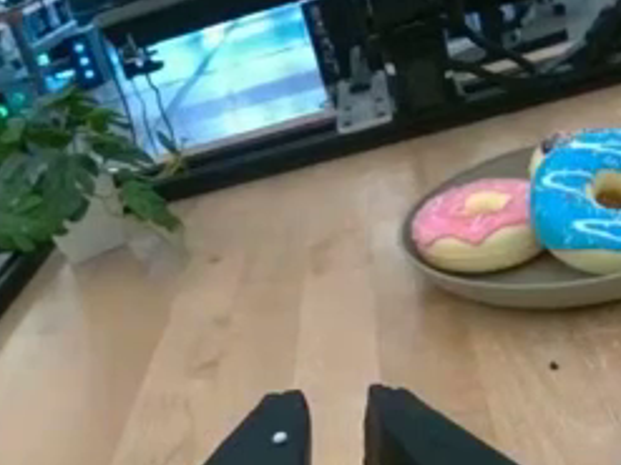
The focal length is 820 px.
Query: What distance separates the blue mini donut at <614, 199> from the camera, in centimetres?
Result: Roughly 42.4cm.
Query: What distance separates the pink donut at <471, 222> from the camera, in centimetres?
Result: Roughly 46.0cm.
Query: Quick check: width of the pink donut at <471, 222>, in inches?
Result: It's about 2.5in across.
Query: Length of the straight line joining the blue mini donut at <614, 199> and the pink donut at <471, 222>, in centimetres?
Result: Approximately 7.5cm.
